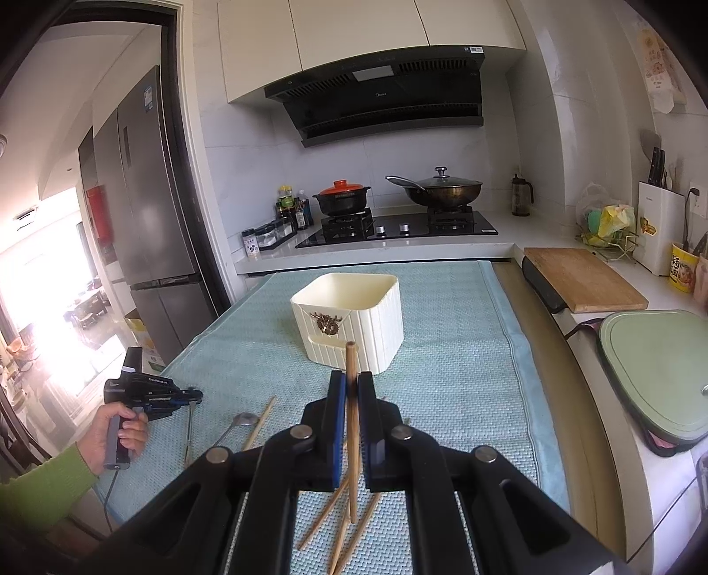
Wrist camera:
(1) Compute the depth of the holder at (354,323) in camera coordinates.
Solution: ~15.7 inches
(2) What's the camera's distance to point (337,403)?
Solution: ~3.9 inches
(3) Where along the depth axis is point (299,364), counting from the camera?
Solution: ~19.9 inches
